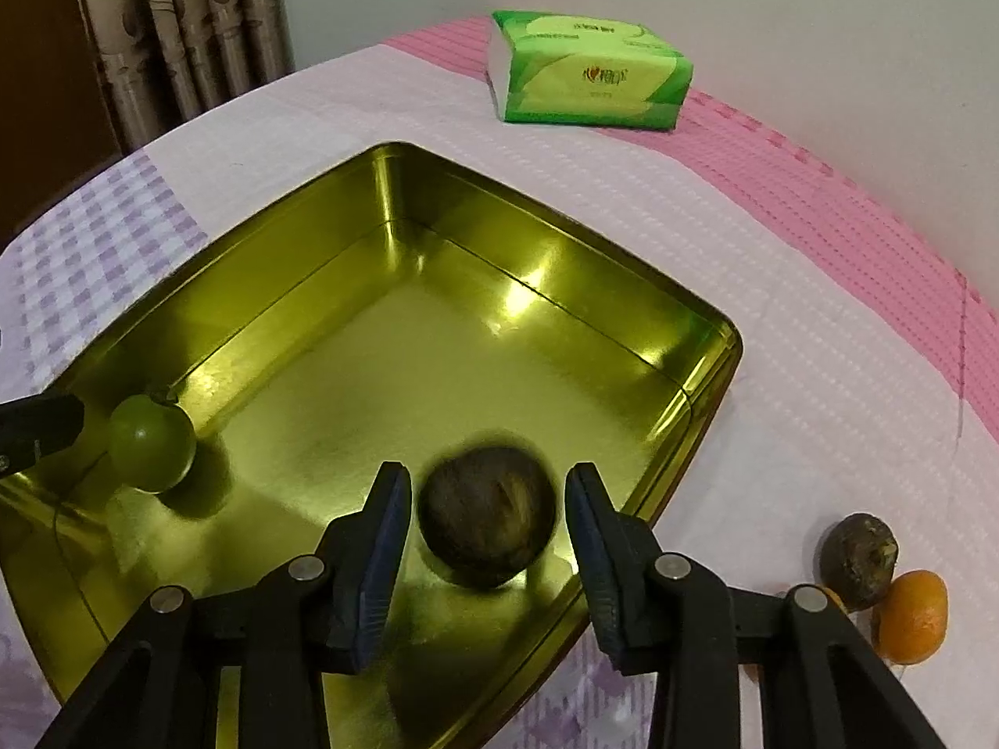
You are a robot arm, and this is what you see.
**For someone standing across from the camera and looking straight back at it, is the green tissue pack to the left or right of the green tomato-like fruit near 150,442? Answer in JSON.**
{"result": "left"}

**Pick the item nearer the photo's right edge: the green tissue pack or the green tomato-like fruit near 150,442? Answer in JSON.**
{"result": "the green tissue pack"}

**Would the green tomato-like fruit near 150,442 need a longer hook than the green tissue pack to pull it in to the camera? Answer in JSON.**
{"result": "no"}

